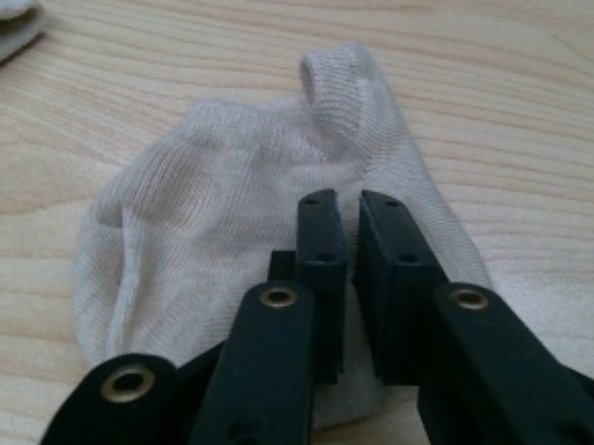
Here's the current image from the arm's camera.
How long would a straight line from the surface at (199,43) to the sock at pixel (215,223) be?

around 78 millimeters

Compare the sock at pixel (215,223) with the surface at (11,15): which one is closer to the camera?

the sock at pixel (215,223)

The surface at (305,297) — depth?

around 72 millimeters

